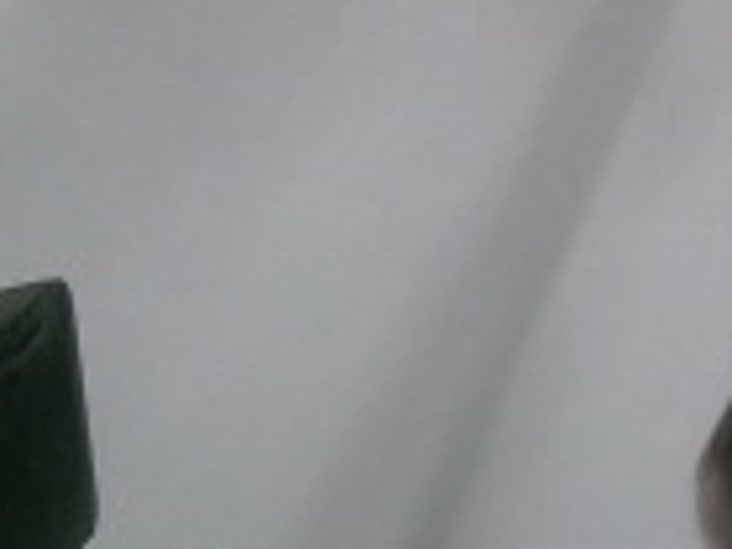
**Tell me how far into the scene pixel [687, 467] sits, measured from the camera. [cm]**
approximately 18.4 cm

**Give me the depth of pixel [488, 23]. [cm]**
approximately 22.5 cm

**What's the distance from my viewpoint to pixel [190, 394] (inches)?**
approximately 7.6 in

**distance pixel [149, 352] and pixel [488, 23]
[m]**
approximately 0.092 m

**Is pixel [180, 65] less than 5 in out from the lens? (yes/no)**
no

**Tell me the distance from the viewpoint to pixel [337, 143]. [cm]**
approximately 21.4 cm

